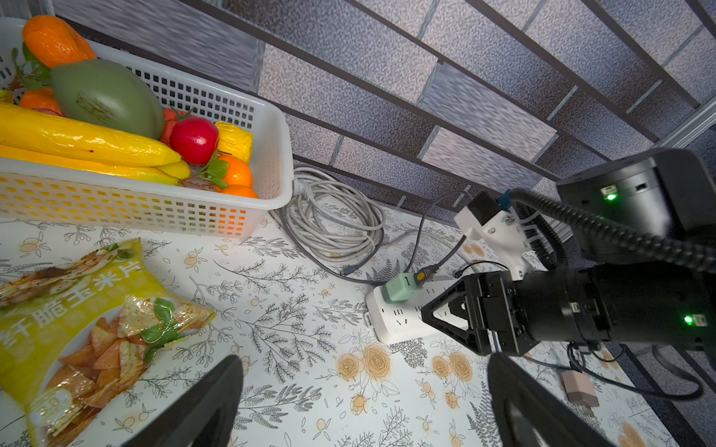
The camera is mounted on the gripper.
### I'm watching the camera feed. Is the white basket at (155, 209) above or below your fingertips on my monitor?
above

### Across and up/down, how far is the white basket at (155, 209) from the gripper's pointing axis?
22.7 centimetres to the left, then 2.5 centimetres down

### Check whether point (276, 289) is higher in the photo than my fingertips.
yes

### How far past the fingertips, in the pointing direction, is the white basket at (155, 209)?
approx. 19.1 centimetres

